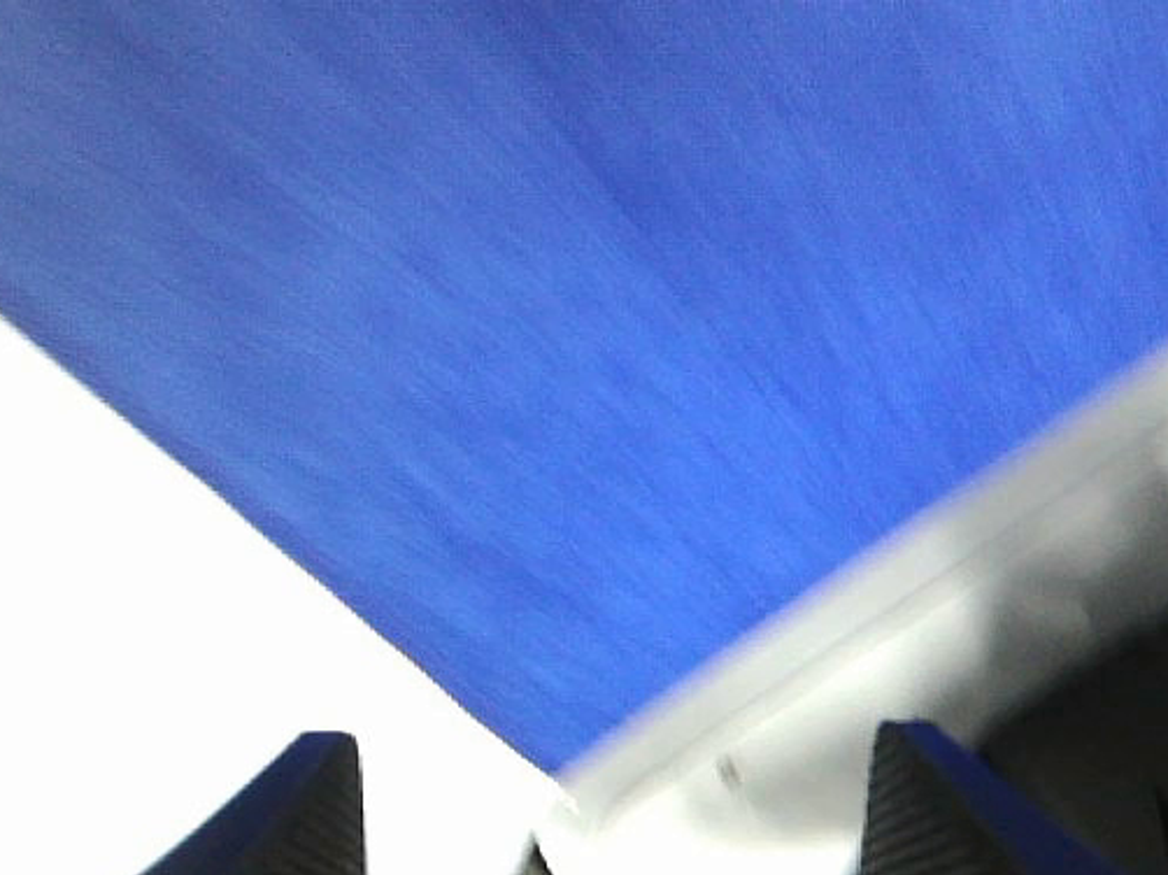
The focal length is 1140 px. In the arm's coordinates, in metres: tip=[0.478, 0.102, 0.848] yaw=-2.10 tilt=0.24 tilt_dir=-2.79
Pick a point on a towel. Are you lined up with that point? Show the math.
Towel: at (571, 326)
Where the gripper would land: (494, 380)
Gap right in the image ≈ 0.014 m
Gap up in the image ≈ 0.009 m
Image right, in the arm's axes = (cos(yaw), sin(yaw)) = (cos(-2.10), sin(-2.10)) = (-0.505, -0.863)
Image up, in the arm's axes = (-sin(yaw), cos(yaw)) = (0.863, -0.505)
Move = gap right × image right + gap up × image up = 0.014 × (-0.505, -0.863) + 0.009 × (0.863, -0.505) = (0.001, -0.017) m
Goal = tip + move = (0.478, 0.102) + (0.001, -0.017) = (0.479, 0.085) m
Distance to move = √(0.001² + (-0.017)²) = 0.017 m
Lined up (within 0.02 m)? 0.017 < 0.02, so yes
